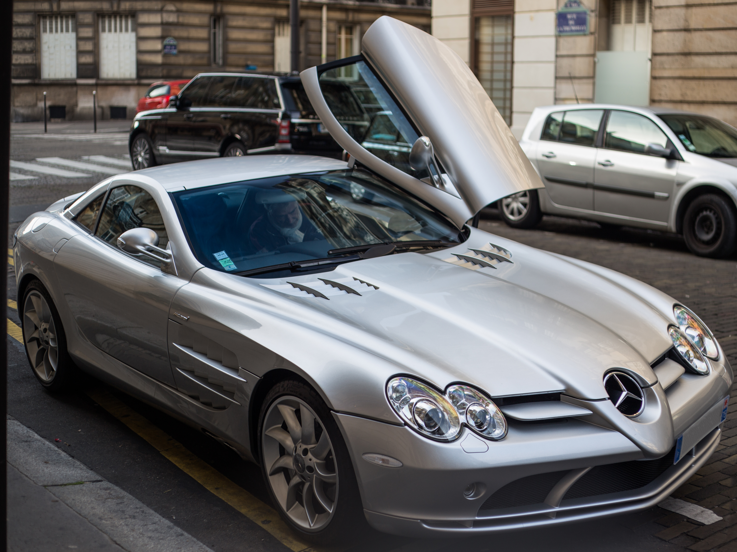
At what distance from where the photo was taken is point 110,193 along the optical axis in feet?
15.7

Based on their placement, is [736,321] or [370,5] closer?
[736,321]

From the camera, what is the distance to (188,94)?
1477cm

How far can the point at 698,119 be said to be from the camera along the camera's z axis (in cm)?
1024

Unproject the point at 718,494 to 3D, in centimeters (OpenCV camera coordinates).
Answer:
(149, 93, 369)

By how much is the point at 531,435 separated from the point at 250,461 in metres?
1.33

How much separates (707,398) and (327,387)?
1.57m

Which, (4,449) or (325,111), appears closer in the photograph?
(4,449)

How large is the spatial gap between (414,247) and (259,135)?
9609 millimetres

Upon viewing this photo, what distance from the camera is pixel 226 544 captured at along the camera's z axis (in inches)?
131

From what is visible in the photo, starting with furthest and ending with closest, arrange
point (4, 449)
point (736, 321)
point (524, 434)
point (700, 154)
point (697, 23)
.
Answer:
point (697, 23) > point (700, 154) > point (736, 321) > point (524, 434) > point (4, 449)

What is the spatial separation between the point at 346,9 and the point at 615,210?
32.3 metres

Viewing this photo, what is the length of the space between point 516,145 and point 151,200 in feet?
7.12

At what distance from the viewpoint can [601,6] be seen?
16828mm

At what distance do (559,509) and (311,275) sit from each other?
4.93ft

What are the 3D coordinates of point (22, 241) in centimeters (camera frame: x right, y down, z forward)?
(-205, -21, 515)

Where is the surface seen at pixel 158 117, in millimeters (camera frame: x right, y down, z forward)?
(-3587, -2710, 14888)

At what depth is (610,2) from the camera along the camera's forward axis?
17.1 m

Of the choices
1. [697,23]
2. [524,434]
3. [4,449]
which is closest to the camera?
[4,449]

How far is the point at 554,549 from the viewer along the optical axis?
3226 mm

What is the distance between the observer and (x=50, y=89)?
35.9 meters

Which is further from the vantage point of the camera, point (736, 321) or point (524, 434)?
point (736, 321)

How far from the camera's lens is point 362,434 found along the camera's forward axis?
9.73 feet
